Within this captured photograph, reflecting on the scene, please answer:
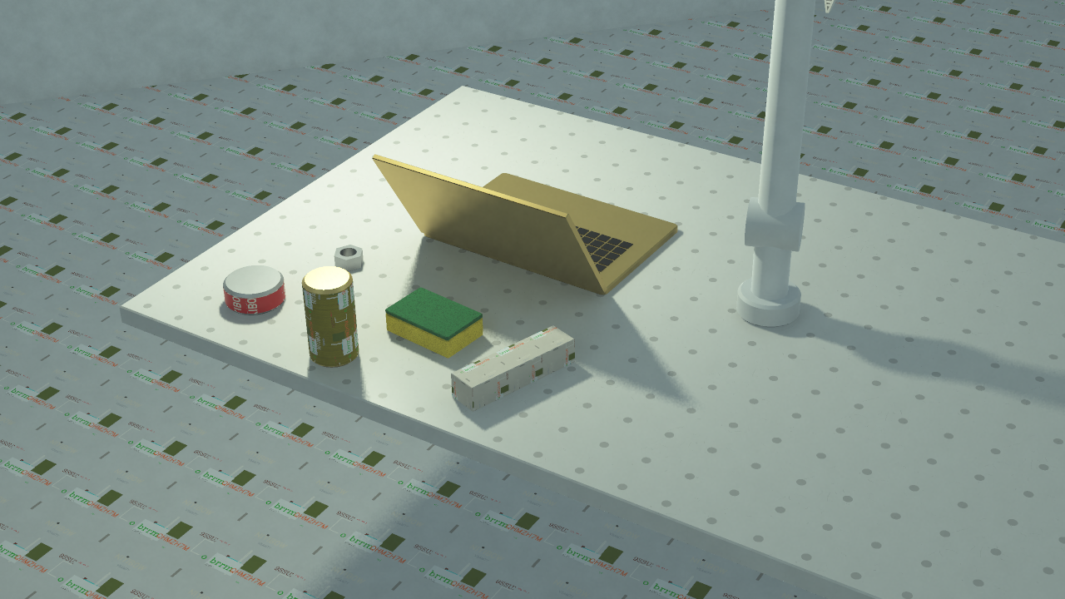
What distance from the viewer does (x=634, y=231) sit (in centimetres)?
235.5

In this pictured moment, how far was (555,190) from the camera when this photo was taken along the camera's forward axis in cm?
246.6

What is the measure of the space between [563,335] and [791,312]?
0.32m

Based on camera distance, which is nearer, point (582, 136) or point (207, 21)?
point (582, 136)

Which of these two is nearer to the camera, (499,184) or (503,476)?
(499,184)

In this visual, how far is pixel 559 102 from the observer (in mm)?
4761

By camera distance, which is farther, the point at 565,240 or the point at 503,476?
the point at 503,476

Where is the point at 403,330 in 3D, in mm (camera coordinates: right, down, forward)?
(-176, 42, 2134)

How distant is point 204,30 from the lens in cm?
485.3

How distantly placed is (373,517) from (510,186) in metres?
0.95

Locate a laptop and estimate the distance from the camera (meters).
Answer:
(530,225), 2.136 meters

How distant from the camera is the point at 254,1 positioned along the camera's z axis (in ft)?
15.91

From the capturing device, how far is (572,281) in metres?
2.24

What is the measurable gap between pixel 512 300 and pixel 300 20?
2926 millimetres

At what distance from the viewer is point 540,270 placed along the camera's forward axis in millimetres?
2267

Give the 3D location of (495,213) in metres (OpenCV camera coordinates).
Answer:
(-0.051, -0.118, 2.162)

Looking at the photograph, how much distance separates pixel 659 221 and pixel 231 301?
0.65m

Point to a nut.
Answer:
(349,257)

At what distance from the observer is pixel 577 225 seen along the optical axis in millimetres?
2374
